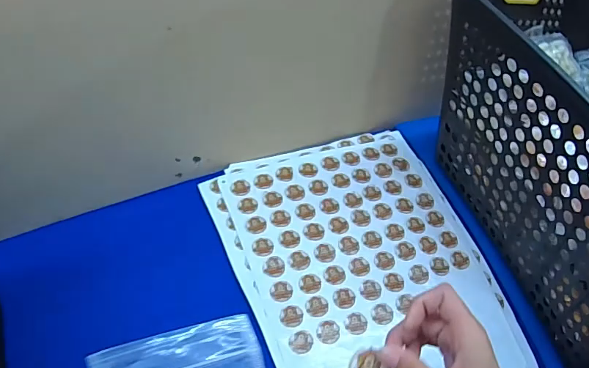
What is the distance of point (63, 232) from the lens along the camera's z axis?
648mm

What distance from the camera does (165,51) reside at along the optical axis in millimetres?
546

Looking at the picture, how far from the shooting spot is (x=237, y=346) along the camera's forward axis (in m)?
0.247

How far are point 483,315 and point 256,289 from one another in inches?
12.85

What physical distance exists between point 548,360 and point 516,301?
9.9 centimetres

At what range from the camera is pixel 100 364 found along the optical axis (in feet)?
0.710

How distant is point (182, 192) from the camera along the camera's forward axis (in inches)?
27.78

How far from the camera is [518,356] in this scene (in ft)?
1.761

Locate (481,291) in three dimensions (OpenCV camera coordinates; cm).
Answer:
(27.6, 14.2, 60.3)

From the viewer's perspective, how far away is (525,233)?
0.540 m

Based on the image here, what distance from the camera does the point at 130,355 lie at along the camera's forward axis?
22.4cm

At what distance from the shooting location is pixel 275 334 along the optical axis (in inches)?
21.69

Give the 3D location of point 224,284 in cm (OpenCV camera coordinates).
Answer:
(-9.5, 13.7, 60.1)

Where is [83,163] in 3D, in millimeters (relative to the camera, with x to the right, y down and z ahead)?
(-306, -38, 612)
